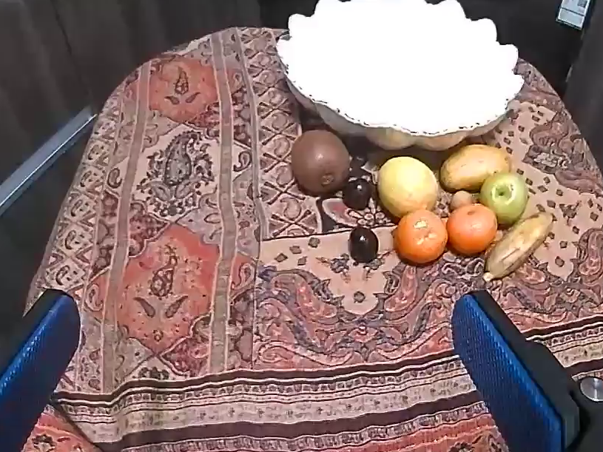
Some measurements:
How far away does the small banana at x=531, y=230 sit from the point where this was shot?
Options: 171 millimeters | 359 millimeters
359 millimeters
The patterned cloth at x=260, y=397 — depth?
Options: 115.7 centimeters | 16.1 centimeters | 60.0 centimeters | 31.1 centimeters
31.1 centimeters
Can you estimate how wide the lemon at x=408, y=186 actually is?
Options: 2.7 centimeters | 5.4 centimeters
5.4 centimeters
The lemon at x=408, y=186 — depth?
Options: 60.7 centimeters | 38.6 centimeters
38.6 centimeters
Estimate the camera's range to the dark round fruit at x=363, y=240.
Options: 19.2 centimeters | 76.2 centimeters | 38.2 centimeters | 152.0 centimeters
38.2 centimeters
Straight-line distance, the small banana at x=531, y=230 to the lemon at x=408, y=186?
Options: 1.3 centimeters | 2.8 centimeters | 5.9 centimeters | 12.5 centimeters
12.5 centimeters
